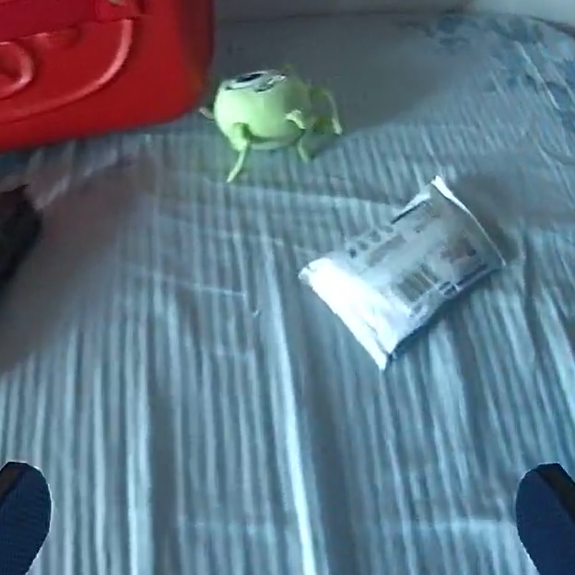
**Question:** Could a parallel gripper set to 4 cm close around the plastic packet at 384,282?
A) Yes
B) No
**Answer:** B

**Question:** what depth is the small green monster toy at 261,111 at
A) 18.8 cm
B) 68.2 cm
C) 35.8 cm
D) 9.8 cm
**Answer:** C

